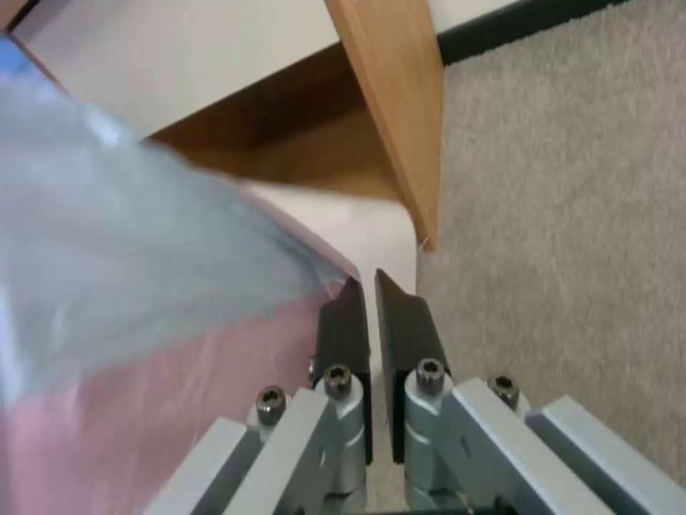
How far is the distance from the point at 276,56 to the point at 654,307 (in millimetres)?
464

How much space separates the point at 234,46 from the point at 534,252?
42.0 centimetres

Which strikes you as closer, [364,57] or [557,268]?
[364,57]

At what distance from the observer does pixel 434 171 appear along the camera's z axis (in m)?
0.562

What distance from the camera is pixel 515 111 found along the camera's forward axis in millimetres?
578

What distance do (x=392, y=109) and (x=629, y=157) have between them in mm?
331

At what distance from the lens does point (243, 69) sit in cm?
39.3

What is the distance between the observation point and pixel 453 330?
0.471 meters

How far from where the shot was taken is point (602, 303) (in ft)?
1.329

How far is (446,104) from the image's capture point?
0.647 meters

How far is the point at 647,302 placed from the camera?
38.6 cm

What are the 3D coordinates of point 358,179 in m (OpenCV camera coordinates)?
(0.022, -0.098, 0.567)

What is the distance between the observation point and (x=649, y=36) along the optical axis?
20.64 inches

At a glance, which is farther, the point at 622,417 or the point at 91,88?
the point at 91,88

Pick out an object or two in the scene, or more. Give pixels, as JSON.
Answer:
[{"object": "bag", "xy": [142, 271]}]

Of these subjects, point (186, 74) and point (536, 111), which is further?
point (536, 111)

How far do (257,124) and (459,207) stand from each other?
467mm

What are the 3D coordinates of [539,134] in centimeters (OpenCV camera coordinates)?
(30.5, -14.6, 54.0)
